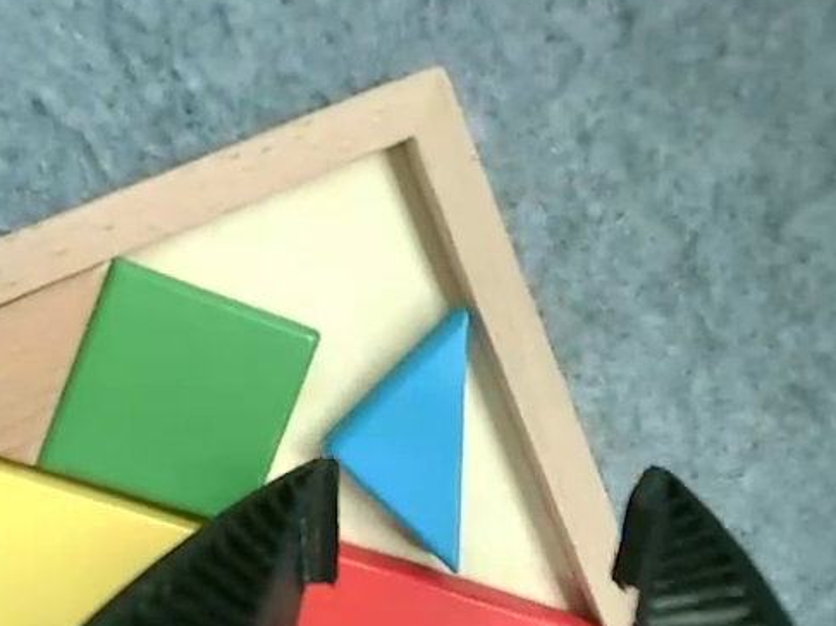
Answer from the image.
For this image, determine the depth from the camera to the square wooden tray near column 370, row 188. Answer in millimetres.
136 millimetres.
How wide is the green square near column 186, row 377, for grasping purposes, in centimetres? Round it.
3 centimetres.
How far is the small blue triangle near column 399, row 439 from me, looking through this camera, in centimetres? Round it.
13 centimetres.
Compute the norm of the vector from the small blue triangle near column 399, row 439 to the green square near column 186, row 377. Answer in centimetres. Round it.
4 centimetres.
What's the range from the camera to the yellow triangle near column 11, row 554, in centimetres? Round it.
12 centimetres.
